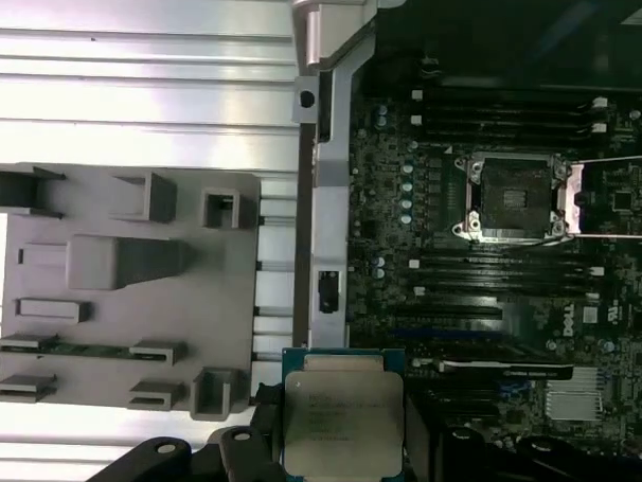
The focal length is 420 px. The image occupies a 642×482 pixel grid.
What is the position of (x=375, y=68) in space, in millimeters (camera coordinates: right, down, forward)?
(42, -132, 320)

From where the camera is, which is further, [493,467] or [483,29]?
[483,29]

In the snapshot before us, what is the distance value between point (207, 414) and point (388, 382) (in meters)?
0.226

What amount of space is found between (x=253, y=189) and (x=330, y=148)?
0.161m

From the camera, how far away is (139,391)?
337 mm

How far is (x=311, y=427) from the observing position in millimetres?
145

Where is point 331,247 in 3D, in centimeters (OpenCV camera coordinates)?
(0.5, 0.3, 19.7)

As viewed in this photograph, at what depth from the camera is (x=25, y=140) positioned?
36.5cm

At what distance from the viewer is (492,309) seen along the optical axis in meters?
0.348

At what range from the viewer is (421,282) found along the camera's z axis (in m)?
0.345

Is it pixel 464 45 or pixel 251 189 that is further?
pixel 251 189

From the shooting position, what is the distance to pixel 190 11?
0.367 m

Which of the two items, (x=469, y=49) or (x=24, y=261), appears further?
(x=24, y=261)

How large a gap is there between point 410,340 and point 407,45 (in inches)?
8.52

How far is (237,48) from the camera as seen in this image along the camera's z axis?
36.7cm

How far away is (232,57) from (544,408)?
0.401 metres

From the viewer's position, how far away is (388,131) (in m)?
0.350
